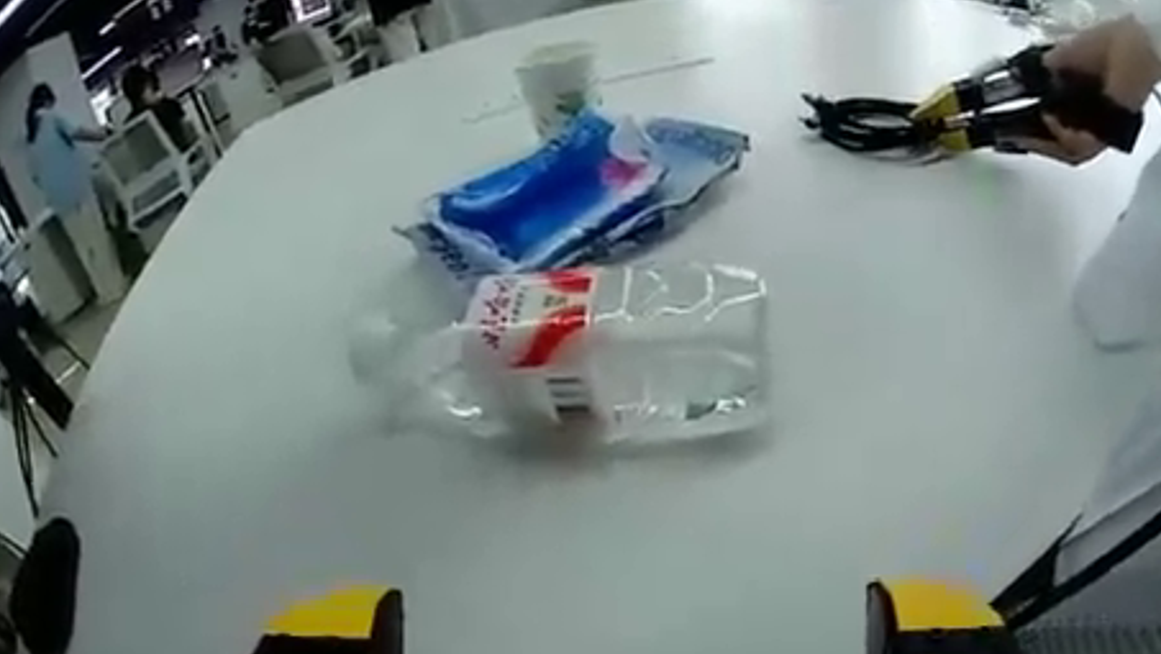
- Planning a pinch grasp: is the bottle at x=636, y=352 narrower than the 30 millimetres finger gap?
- No
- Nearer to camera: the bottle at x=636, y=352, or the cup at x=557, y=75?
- The bottle
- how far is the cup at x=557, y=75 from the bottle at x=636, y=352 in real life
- About 270 millimetres
